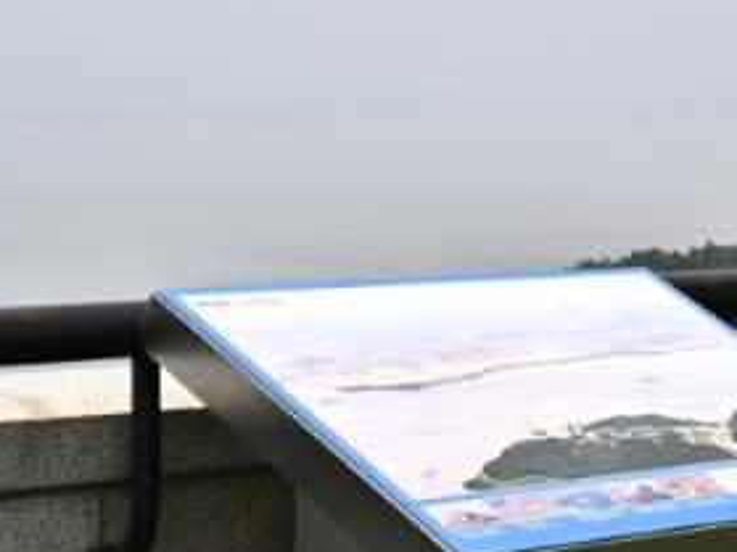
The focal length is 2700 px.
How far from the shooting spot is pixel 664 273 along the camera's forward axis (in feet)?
19.6

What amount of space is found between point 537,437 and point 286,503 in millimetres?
898

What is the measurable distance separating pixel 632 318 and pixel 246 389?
104 centimetres

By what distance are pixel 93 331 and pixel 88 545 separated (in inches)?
18.4

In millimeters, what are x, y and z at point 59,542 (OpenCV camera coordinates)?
(-602, 521, 5307)

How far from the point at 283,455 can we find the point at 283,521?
0.85 meters

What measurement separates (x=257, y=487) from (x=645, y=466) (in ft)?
3.21

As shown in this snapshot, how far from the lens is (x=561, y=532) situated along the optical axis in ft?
15.2

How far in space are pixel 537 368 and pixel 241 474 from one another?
0.73m

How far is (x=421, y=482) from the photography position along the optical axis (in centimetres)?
463

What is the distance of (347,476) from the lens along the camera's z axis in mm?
4626

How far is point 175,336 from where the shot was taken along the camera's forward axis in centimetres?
504

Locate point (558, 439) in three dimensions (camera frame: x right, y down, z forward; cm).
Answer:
(35, 30, 492)

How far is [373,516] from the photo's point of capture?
4.60 metres

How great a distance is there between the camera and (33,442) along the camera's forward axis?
17.2 ft

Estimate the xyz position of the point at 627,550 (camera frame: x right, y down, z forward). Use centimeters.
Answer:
(45, 48, 471)

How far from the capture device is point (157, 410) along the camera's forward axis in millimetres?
5278

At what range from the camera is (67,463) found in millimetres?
5295
